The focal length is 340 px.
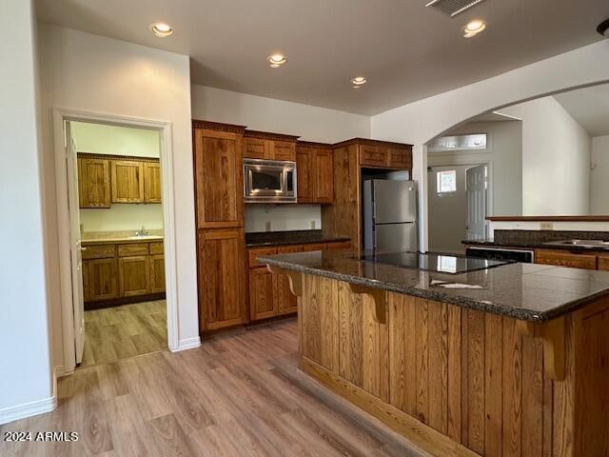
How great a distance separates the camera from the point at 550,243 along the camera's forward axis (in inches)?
133

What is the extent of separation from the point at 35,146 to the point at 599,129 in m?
10.5

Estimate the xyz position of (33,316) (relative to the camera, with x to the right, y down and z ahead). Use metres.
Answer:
(-1.78, 0.58, 2.25)

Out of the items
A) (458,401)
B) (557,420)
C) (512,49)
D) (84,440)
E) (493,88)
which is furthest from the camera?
(493,88)

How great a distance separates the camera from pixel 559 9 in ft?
8.38

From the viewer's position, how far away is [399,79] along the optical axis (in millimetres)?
3922

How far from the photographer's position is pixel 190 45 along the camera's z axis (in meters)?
3.04

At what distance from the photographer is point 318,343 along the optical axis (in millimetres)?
2545

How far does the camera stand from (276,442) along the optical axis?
1900 millimetres

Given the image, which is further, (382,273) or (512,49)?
(512,49)

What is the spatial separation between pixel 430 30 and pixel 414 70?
0.84m

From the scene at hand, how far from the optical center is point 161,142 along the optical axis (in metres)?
3.22

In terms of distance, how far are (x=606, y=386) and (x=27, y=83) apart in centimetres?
359

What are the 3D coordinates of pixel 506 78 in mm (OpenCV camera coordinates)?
(2199, -1630, 3709)

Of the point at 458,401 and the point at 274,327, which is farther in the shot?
the point at 274,327

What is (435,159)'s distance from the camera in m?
6.92

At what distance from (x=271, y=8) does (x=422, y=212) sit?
336 centimetres

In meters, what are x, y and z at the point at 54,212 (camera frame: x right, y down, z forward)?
(-1.98, -0.12, 2.71)

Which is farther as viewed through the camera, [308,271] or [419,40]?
[419,40]

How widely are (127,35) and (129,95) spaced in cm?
47

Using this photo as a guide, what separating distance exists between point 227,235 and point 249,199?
0.54m

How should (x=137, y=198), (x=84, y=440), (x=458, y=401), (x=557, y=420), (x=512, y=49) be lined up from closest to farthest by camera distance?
(x=557, y=420) < (x=458, y=401) < (x=84, y=440) < (x=512, y=49) < (x=137, y=198)

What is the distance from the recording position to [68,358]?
2.78m
